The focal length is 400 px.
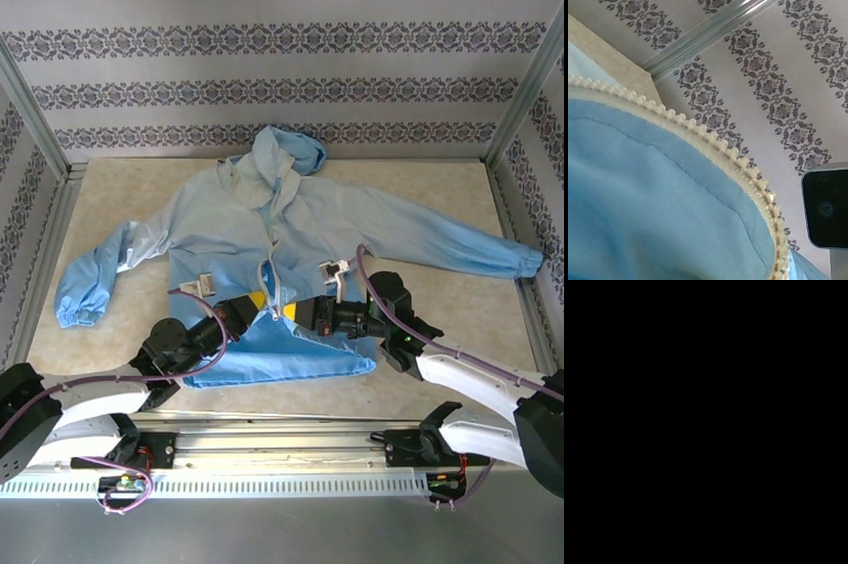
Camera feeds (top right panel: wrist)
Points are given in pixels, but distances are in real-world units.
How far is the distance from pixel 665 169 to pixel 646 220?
1.3cm

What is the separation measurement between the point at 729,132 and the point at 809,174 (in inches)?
24.14

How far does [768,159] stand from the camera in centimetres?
77.1

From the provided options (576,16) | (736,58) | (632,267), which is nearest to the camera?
(632,267)

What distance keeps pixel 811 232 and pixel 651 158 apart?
0.463 feet

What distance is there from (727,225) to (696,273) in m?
0.012

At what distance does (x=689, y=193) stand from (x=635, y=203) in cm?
1.2

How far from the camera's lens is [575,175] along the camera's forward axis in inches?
3.42

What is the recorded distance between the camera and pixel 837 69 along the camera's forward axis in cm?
75.4

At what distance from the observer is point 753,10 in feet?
2.795

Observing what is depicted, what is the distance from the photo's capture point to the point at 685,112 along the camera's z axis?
87.2cm

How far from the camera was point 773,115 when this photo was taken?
31.07 inches

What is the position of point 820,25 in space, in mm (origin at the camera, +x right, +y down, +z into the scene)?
(222, -225, 787)

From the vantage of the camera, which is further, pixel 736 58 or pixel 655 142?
pixel 736 58

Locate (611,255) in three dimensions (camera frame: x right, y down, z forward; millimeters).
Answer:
(-21, 25, 86)

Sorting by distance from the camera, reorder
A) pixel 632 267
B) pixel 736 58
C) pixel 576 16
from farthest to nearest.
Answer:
pixel 736 58
pixel 576 16
pixel 632 267

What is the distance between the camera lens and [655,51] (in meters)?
0.888

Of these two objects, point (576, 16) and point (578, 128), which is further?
point (576, 16)

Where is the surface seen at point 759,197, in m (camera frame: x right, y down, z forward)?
(0.012, 0.013, 0.091)

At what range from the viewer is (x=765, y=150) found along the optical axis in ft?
2.554

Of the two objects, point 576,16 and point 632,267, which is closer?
point 632,267

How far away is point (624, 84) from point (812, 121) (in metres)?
0.348

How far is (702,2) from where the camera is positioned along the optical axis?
823 millimetres
